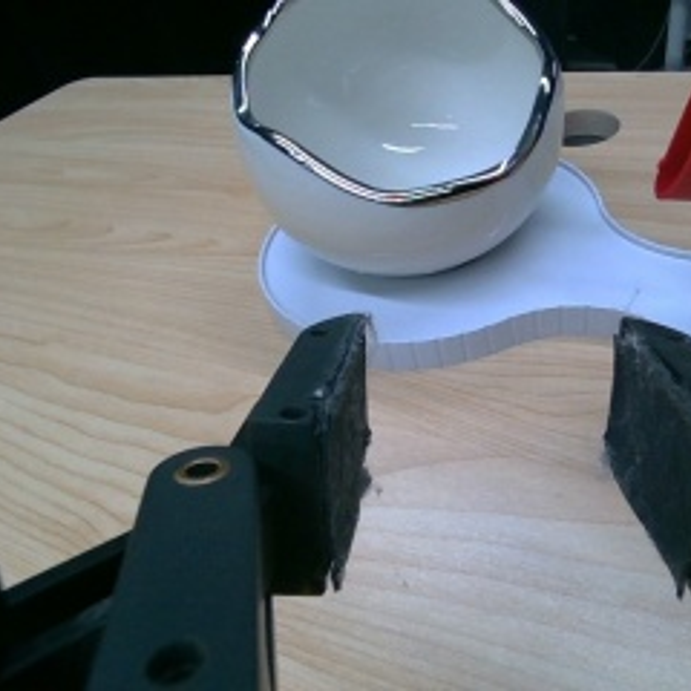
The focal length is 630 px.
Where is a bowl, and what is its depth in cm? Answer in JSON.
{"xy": [401, 93], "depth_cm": 30.1}
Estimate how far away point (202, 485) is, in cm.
6.6
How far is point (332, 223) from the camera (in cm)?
23.1
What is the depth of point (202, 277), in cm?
33.2
